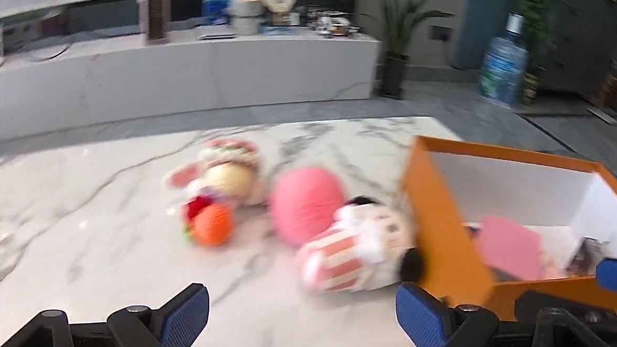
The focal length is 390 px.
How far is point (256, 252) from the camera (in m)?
0.393
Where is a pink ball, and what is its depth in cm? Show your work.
Location: (306, 198)
Edges: (274, 222), (339, 179)
Apparent size = sqrt((339 - 274)^2 + (222 - 179)^2) = 78 px
True size ≈ 7.7 cm
Distance = focal length * true size / apparent size = 390 * 7.7 / 78 = 38.5 cm
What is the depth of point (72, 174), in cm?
46.7
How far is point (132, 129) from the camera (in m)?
1.405
